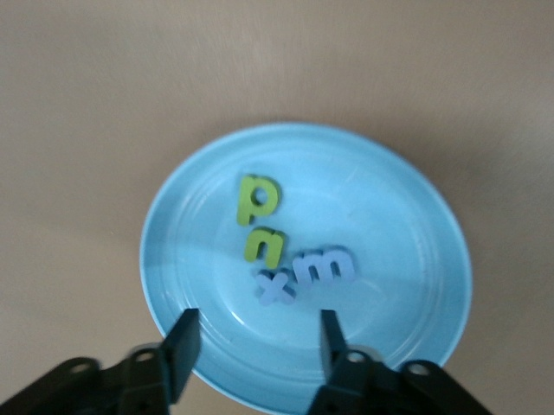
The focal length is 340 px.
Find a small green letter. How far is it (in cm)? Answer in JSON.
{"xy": [251, 207], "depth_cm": 20.9}
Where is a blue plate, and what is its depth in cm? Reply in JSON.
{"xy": [352, 196], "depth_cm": 20.1}
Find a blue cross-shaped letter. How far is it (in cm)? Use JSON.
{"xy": [275, 290], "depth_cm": 22.4}
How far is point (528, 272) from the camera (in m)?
0.201
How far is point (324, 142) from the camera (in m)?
0.183
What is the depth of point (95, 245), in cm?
25.1
